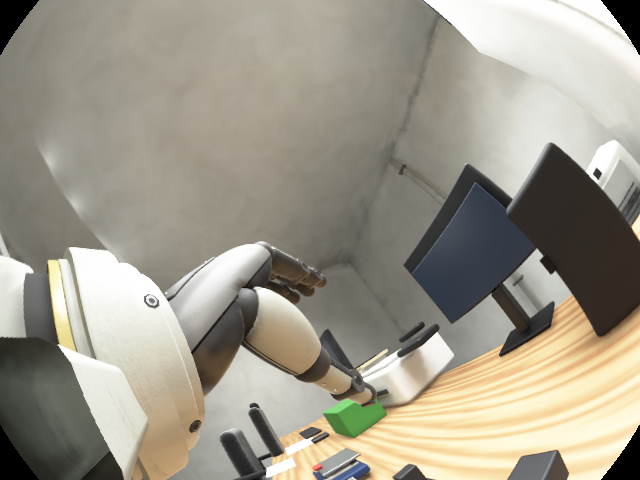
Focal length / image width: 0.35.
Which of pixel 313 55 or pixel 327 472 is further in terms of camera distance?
pixel 313 55

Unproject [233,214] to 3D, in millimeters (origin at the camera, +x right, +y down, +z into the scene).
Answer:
(-968, -285, 2354)

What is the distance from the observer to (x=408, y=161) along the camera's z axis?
2.784 m

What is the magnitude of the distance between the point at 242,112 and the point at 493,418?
226.5 centimetres

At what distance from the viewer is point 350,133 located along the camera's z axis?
2368 mm

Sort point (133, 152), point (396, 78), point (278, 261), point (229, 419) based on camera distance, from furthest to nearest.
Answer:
point (229, 419)
point (396, 78)
point (133, 152)
point (278, 261)

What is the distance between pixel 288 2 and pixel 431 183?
2564 millimetres

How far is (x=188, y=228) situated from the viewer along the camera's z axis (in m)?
2.129

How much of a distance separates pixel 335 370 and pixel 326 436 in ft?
4.772

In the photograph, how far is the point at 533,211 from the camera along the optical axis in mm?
268

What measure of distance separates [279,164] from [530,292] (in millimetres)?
3025

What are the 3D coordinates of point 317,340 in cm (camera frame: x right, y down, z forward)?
(-0.1, 4.1, 8.5)

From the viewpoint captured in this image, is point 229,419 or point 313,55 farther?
point 229,419

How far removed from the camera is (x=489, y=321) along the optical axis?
2.164 meters

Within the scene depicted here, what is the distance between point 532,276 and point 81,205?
4.578 meters

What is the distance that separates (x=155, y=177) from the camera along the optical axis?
1.548m

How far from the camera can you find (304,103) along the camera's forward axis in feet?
6.010

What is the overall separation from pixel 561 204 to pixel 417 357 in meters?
1.034

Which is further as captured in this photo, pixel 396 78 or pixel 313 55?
pixel 396 78

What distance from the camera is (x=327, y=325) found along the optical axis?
3.618 m

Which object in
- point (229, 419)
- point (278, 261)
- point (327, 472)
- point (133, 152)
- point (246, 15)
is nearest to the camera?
point (278, 261)

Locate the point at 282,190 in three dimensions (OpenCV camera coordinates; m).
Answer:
(-0.431, -0.569, 2.492)

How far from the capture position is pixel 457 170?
7.213 ft
